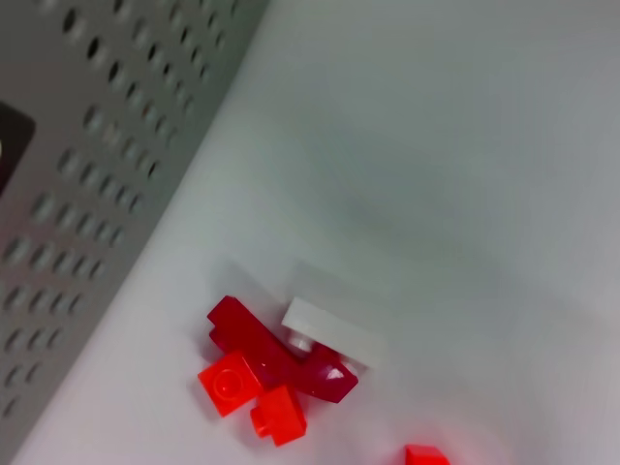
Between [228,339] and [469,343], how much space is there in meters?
0.075

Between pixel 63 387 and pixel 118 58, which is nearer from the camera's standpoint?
pixel 118 58

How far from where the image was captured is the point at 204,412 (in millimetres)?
188

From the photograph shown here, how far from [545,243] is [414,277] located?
43mm

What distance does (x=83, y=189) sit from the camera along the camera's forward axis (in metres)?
0.129

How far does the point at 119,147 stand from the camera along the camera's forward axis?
136mm

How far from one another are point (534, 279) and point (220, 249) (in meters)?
0.101

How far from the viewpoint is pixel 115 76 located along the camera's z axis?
0.396 ft

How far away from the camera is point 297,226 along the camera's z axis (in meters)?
0.194

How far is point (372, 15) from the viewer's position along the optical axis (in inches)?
7.94

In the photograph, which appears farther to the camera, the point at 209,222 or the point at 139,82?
the point at 209,222

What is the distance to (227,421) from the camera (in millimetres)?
188

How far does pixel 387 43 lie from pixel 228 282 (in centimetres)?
9.7

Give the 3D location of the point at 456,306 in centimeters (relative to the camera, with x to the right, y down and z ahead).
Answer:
(4.9, 2.2, 18.8)

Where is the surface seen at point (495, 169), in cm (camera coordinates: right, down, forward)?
(6.2, -2.2, 19.3)

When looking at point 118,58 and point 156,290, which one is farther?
point 156,290

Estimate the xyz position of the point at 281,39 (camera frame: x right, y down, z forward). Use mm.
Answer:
(-7, -67, 202)

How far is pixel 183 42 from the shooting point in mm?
143

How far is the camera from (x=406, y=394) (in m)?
0.186

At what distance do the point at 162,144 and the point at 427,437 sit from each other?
0.118m

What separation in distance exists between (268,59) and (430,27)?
0.056m
